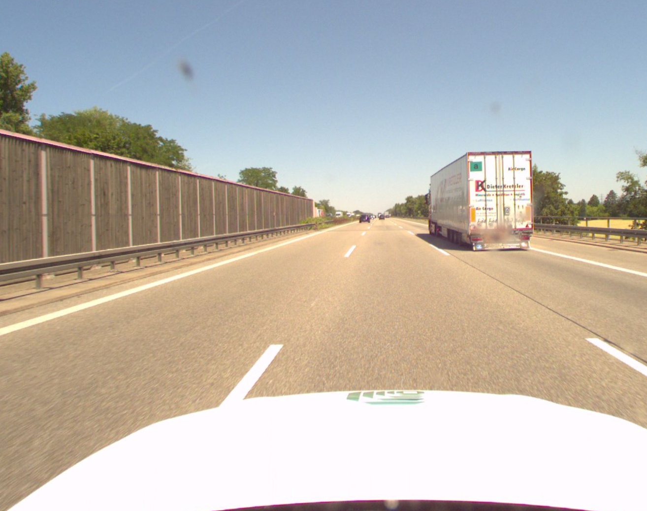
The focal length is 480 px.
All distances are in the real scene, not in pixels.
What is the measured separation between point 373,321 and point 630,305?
165 inches

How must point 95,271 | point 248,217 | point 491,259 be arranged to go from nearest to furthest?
1. point 95,271
2. point 491,259
3. point 248,217

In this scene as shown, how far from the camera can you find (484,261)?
14632mm

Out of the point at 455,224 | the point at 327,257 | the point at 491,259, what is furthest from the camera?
the point at 455,224

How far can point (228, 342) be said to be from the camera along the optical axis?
241 inches

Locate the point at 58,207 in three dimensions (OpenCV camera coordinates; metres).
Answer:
(-6.61, -1.26, 12.97)

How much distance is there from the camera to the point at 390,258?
1627 centimetres

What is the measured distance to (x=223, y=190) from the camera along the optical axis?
2570 centimetres

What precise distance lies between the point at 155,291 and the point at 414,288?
17.7ft

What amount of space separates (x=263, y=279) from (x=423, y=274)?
3.96 metres

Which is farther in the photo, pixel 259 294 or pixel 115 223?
pixel 115 223

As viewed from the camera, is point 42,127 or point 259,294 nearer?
point 259,294

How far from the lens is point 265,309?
8.18m

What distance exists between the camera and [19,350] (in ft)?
20.3

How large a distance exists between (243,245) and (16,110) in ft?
218

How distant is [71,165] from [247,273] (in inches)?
215

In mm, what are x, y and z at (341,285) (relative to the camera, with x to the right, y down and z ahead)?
(449, 620, 10443)

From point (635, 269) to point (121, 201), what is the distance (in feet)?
49.5

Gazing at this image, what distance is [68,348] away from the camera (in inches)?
242

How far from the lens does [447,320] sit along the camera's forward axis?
6679 millimetres

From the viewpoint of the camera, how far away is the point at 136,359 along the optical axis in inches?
222

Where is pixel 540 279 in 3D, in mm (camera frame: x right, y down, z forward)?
(4923, 546, 10331)
